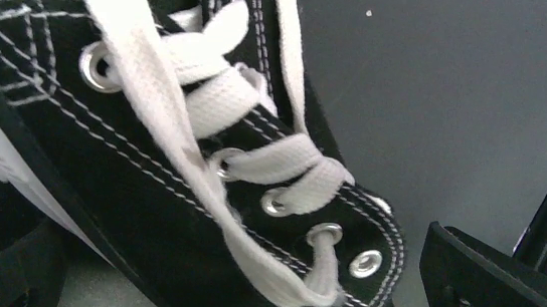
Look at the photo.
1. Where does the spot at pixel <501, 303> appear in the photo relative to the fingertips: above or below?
below
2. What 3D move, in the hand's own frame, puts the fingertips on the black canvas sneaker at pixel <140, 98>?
1.9 cm to the left, then 4.2 cm up, then 0.5 cm back
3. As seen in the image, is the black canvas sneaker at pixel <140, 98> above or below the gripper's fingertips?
above
